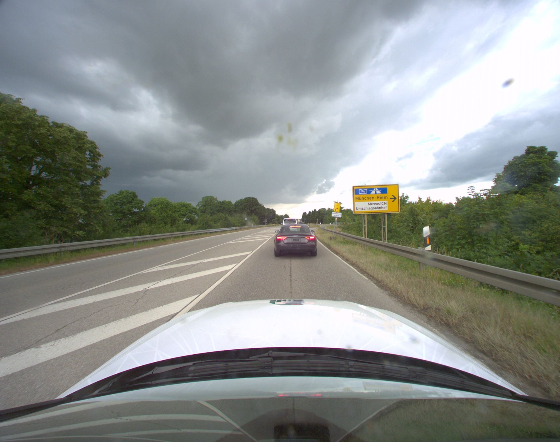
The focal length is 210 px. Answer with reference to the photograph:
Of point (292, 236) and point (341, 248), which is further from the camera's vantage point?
point (341, 248)

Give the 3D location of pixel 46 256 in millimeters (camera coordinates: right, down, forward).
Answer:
(-11126, 1686, 9815)

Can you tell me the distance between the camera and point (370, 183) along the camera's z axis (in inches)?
448

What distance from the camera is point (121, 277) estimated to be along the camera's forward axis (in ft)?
19.2

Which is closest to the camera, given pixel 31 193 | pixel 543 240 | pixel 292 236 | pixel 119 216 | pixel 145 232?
pixel 292 236

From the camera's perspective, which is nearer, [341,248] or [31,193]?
[341,248]

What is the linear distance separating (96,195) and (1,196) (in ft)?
12.6

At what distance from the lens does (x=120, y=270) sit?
6.75m

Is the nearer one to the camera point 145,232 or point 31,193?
point 31,193

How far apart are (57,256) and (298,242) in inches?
381

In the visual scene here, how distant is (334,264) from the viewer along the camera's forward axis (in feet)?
23.7

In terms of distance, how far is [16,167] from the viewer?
10.6 meters

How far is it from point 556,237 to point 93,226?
86.1ft

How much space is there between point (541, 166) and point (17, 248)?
1219 inches

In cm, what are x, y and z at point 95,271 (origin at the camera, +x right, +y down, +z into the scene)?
(-602, 164, 670)

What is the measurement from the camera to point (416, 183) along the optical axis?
10.4 metres

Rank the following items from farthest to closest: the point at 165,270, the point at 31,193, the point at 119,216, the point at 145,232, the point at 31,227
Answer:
the point at 119,216
the point at 145,232
the point at 31,193
the point at 31,227
the point at 165,270

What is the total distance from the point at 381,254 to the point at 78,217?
53.5ft

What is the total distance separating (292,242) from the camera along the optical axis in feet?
26.7

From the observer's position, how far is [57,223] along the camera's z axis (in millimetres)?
11623

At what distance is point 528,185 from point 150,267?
25318mm

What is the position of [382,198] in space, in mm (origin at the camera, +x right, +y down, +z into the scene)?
(5212, -1086, 11054)

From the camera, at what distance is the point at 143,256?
9.61 meters
